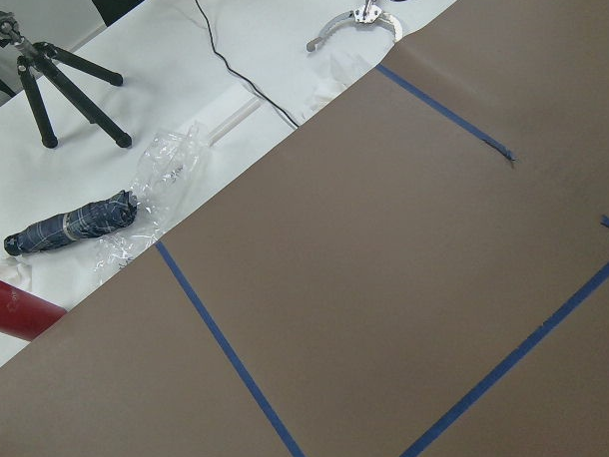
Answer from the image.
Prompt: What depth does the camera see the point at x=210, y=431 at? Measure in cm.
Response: 49.7 centimeters

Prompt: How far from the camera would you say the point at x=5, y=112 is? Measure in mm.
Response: 1035 millimeters

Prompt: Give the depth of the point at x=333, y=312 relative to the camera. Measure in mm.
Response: 521 millimeters

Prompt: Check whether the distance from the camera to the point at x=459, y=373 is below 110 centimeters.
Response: yes

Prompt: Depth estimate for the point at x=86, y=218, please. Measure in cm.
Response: 76.3 centimeters

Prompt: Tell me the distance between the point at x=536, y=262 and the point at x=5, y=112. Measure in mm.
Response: 1105 millimeters

